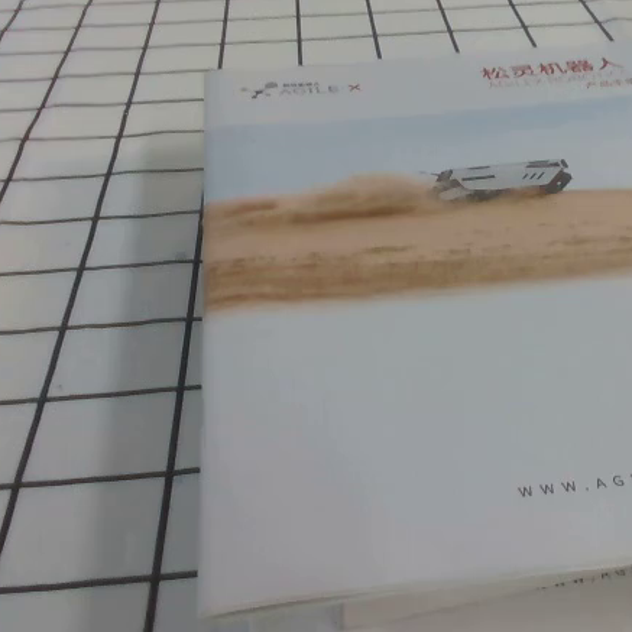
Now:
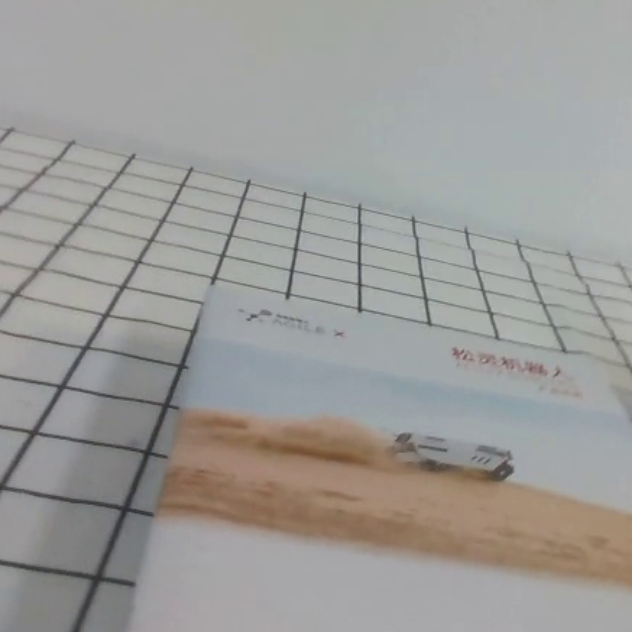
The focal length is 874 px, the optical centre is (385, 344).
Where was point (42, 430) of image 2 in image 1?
[88, 264]
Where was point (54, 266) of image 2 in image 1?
[55, 101]
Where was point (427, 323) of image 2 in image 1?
[455, 54]
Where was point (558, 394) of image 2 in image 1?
[609, 85]
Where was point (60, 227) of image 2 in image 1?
[51, 59]
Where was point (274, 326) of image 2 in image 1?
[282, 97]
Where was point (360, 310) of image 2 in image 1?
[380, 61]
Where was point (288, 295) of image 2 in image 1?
[300, 67]
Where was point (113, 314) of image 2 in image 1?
[126, 134]
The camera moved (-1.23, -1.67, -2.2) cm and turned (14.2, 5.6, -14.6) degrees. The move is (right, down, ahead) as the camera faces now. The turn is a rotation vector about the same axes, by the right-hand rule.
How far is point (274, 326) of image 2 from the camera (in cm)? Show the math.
Match in image 1: (282, 97)
Lens distortion: small
With the camera's turn undone = (282, 97) rotated by (-14.2, -5.6, 14.6) degrees = (238, 288)
Disparity in y = 288 - 326 = -38 px
Pixels from centre = 288 - 344 = -56 px
Depth = (focal length * move down - pixels from centre * move ahead) / disparity = (874 * (-1.67) - (-56) * (-2.2)) / (-38) = (-1459.58 - 123.2) / (-38) = -1582.78 / (-38) = 41.7 cm
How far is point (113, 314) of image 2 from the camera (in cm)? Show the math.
Match in image 1: (126, 134)
Lens distortion: small
With the camera's turn undone = (126, 134) rotated by (-14.2, -5.6, 14.6) degrees = (77, 281)
Disparity in x = 77 - 113 = -36 px
Pixels from centre = 77 - 385 = -308 px
Depth = (focal length * move right - pixels from centre * move ahead) / disparity = (874 * (-1.23) - (-308) * (-2.2)) / (-36) = (-1075.02 - 677.6) / (-36) = -1752.62 / (-36) = 48.7 cm
